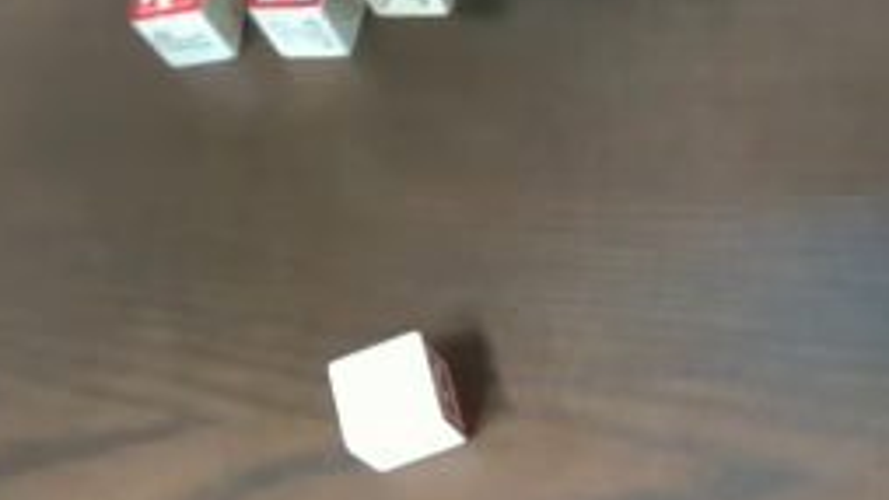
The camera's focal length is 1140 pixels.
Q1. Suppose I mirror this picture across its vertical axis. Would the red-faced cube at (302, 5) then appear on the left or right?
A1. Right

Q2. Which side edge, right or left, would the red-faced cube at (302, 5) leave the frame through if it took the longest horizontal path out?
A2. Right

